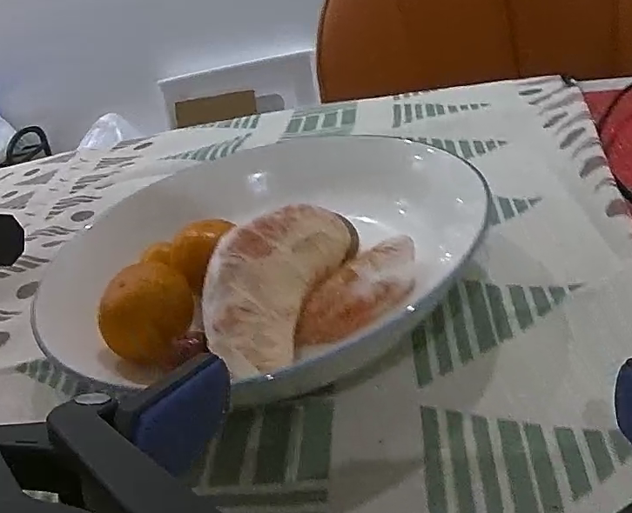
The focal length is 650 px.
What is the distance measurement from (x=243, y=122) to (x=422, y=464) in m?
0.408

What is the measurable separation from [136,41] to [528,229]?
67.15 inches

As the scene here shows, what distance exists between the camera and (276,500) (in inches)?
7.74

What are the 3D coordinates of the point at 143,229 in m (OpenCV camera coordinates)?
(-0.092, -0.013, 0.338)

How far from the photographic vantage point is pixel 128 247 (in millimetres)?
328

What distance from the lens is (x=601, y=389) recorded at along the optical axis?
0.647 ft

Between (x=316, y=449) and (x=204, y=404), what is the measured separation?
98 mm

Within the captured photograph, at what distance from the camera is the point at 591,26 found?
69.4 centimetres

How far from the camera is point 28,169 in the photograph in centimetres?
59.7

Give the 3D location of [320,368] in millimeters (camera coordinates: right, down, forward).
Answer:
(1, 35, 200)

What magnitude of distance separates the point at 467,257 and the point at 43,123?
1998 mm

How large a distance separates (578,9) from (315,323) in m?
0.632

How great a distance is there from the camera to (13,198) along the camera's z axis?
0.528m

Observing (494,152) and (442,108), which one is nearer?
(494,152)

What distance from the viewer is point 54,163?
1.955ft

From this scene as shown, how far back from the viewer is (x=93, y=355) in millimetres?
251

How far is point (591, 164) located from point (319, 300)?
0.157 meters

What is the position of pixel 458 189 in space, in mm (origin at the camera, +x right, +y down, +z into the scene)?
(62, -29, 279)

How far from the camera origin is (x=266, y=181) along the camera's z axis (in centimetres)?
35.5

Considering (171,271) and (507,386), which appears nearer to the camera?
(507,386)

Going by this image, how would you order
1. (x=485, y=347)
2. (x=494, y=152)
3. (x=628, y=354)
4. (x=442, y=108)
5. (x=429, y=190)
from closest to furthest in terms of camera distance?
(x=628, y=354)
(x=485, y=347)
(x=429, y=190)
(x=494, y=152)
(x=442, y=108)

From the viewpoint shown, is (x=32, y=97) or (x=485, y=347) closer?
(x=485, y=347)

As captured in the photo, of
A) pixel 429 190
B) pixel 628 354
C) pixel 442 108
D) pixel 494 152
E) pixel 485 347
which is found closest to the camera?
pixel 628 354
